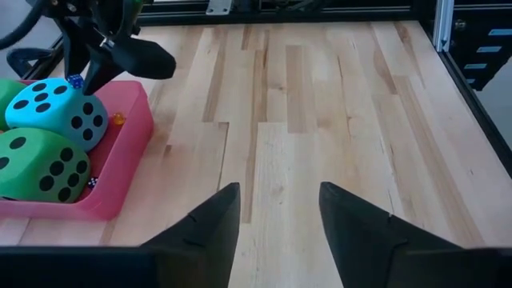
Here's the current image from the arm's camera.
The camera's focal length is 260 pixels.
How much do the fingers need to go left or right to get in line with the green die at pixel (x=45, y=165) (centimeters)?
left by 24.2 cm
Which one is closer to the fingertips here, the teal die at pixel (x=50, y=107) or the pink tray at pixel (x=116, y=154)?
the pink tray
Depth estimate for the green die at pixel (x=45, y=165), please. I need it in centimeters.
27.8 cm
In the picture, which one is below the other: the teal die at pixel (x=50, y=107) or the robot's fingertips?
the robot's fingertips
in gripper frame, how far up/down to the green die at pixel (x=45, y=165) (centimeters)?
down by 5.8 cm
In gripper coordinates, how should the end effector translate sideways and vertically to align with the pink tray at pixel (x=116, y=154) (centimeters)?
left by 17.4 cm, down by 5.5 cm
